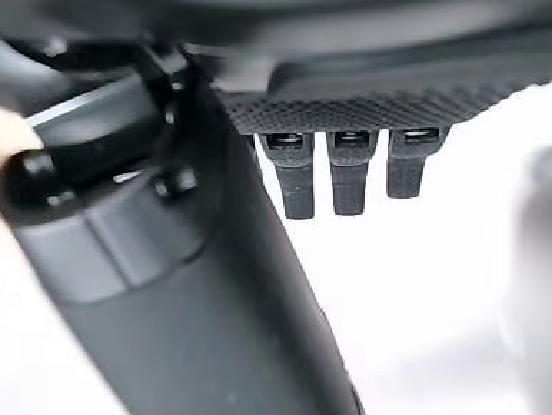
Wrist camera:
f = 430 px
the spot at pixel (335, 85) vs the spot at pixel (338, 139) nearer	the spot at pixel (335, 85)
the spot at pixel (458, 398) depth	23.0 in
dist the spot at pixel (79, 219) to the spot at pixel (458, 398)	26.1 in
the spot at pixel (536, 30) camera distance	1.9 in
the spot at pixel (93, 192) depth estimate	2.2 in
